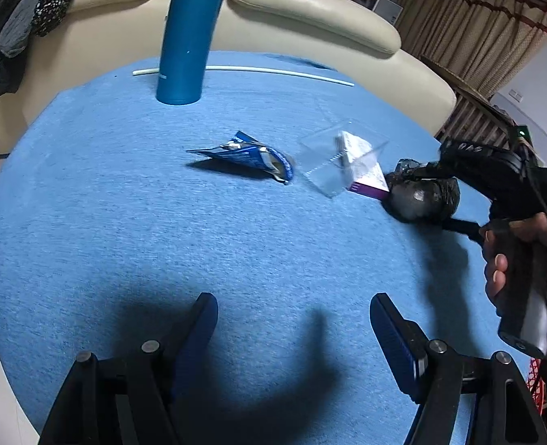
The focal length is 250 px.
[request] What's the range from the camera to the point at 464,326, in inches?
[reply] I'd say 7.0 inches.
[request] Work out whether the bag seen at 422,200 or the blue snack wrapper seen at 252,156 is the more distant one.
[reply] The bag sits farther back.
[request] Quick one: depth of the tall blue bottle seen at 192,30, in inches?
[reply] It's 8.3 inches away.
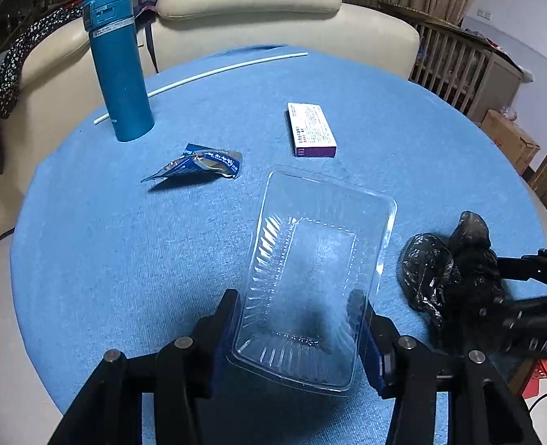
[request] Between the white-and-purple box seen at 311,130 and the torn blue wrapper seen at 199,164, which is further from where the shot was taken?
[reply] The white-and-purple box lies farther out.
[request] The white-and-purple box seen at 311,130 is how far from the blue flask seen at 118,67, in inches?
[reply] I get 10.3 inches.
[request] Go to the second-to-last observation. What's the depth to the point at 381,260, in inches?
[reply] Roughly 8.0 inches.
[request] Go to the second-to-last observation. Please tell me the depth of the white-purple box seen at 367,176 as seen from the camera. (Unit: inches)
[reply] 10.1 inches from the camera.
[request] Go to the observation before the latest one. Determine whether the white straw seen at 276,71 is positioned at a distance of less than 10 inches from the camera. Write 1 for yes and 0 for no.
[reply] 0
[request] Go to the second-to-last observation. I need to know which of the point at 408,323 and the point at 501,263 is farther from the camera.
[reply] That would be the point at 501,263.
